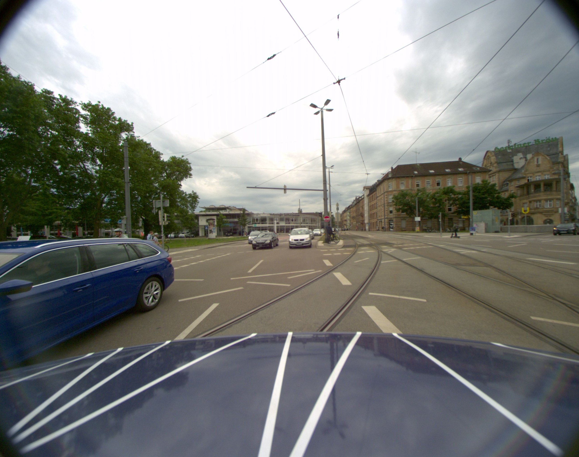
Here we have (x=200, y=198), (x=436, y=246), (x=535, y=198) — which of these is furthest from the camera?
(x=535, y=198)

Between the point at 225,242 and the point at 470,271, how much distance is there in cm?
2635

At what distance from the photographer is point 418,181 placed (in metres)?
56.0

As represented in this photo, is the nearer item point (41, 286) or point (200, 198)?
point (41, 286)

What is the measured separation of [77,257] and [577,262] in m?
16.0

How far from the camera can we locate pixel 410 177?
183ft

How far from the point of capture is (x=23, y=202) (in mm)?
24289

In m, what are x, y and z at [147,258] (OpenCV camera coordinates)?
(-3.01, 0.58, 4.29)

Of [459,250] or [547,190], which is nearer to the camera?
[459,250]

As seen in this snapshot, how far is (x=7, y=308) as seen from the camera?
200 cm

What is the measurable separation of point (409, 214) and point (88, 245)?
203ft

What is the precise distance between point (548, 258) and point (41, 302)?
16708 mm

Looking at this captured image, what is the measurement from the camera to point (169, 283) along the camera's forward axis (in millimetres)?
4600

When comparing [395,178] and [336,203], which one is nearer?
[336,203]

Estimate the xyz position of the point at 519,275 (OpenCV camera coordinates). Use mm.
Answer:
(7432, 1449, 6596)

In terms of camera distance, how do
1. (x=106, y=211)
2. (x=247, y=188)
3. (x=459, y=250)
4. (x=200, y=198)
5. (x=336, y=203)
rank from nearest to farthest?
(x=459, y=250) → (x=247, y=188) → (x=336, y=203) → (x=106, y=211) → (x=200, y=198)

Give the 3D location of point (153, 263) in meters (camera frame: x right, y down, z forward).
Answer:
(-2.91, 0.70, 4.32)

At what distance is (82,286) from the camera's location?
2826mm

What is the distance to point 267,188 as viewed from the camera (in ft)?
69.4

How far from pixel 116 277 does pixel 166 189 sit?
36.8m

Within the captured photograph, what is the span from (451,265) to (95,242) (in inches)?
1543

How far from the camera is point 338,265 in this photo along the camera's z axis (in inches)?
361

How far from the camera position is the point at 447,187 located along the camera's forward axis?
180 feet
